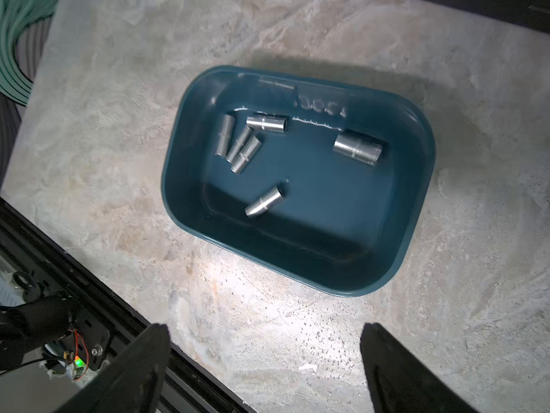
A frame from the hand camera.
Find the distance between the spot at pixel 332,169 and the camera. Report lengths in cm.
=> 25.8
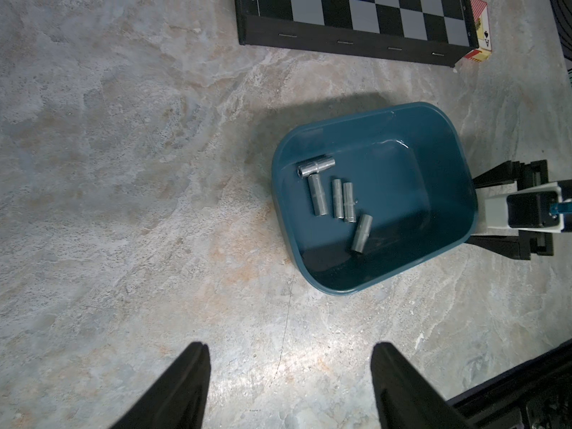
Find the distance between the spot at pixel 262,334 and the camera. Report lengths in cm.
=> 26.8
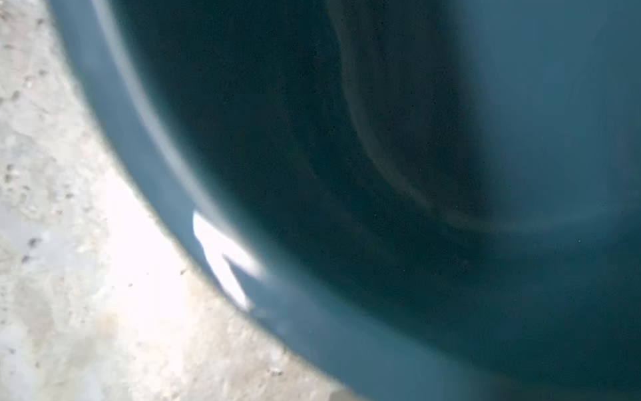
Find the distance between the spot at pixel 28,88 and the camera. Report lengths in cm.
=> 11.7
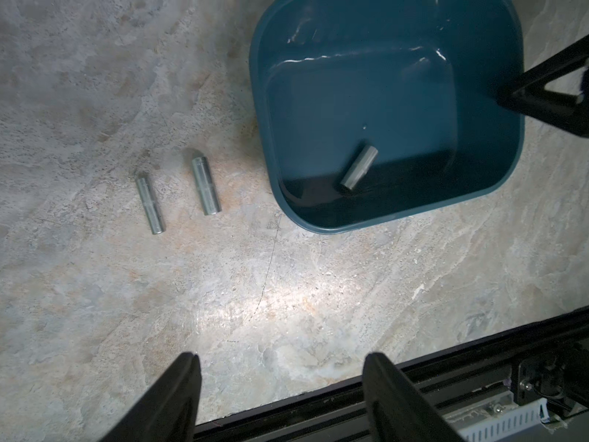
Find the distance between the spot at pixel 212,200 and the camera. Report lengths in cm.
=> 22.1
